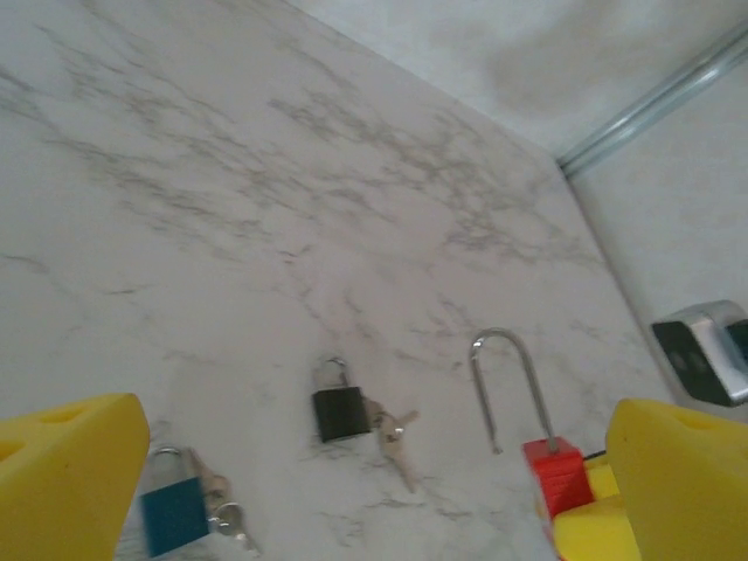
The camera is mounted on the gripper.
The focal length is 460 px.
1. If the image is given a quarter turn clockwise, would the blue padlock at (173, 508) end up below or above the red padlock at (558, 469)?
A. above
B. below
A.
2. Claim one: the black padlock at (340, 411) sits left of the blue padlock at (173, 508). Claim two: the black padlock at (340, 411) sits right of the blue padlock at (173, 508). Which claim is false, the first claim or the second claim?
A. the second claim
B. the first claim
B.
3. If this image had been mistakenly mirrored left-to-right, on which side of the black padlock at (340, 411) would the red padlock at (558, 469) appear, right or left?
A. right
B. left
B.
